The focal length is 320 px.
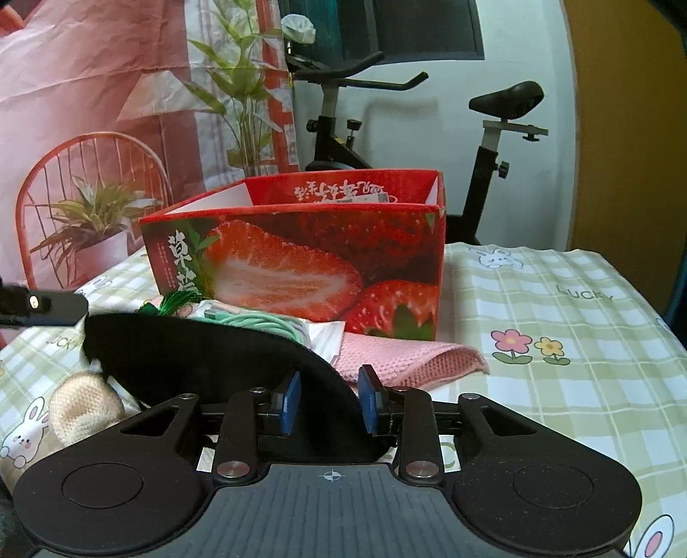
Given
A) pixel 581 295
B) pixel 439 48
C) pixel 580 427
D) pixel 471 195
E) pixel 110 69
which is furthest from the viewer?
pixel 439 48

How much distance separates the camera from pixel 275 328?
0.858ft

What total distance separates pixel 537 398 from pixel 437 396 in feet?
0.27

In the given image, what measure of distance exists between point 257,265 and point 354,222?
0.318 feet

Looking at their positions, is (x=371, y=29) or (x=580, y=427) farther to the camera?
(x=371, y=29)

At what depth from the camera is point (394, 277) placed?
238 mm

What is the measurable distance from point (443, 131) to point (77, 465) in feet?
4.45

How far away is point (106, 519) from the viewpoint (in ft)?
0.11

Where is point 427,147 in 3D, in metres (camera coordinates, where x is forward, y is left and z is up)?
(1.156, -0.401, 0.621)

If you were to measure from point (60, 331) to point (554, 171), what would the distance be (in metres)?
1.47

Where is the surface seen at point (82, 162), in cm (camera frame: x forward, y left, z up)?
(49.8, 54.0, 30.0)

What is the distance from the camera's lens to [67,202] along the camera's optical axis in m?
0.49

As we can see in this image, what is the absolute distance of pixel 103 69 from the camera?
0.45 m

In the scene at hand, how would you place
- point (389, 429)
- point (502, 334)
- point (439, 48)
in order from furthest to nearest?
point (439, 48) → point (502, 334) → point (389, 429)

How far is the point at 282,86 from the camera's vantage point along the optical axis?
0.91 m

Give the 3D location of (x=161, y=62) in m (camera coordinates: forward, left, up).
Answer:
(0.560, 0.424, 0.603)

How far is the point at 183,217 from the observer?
277 millimetres

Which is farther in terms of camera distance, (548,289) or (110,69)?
(110,69)

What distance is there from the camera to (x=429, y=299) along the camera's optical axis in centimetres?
23.7

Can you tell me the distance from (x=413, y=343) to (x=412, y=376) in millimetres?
30

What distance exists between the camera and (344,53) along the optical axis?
49.72 inches

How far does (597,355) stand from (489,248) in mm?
301
